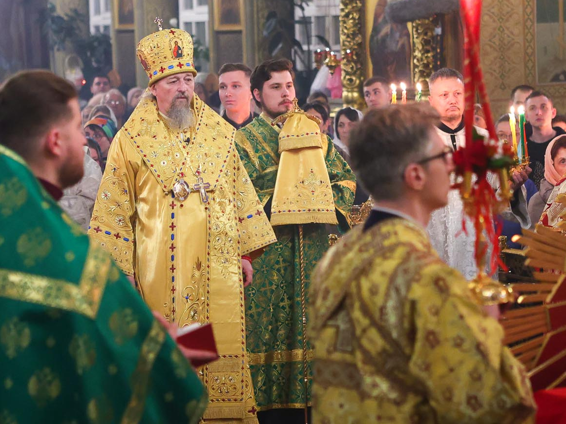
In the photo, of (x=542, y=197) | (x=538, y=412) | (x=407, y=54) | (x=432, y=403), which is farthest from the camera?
(x=407, y=54)

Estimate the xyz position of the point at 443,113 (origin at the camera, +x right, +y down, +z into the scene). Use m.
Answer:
(0.77, -0.47, 5.67)

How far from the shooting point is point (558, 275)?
3.00m

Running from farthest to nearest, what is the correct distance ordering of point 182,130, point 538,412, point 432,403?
point 182,130
point 538,412
point 432,403

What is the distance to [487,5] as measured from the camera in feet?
32.4

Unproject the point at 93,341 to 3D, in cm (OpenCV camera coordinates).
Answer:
(-44, 30, 271)

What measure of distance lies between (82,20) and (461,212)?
55.6 ft

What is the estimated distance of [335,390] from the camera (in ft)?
8.66

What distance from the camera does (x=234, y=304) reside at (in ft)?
16.7

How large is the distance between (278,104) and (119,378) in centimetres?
325

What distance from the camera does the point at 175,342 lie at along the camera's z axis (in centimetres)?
277

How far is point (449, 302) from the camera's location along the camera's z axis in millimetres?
2411

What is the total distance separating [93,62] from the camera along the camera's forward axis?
20.8m

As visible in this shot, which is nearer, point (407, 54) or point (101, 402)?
point (101, 402)

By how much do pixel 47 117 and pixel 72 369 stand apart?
1.96ft

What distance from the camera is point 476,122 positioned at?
24.3 feet

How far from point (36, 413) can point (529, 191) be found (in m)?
4.63

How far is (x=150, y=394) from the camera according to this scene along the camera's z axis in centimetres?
277

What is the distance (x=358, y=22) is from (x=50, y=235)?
7.88m

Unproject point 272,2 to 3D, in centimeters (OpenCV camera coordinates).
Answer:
(-13, -258, 1446)

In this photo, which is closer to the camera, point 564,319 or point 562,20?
point 564,319

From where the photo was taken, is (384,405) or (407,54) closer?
(384,405)

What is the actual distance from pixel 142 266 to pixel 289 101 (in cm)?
127
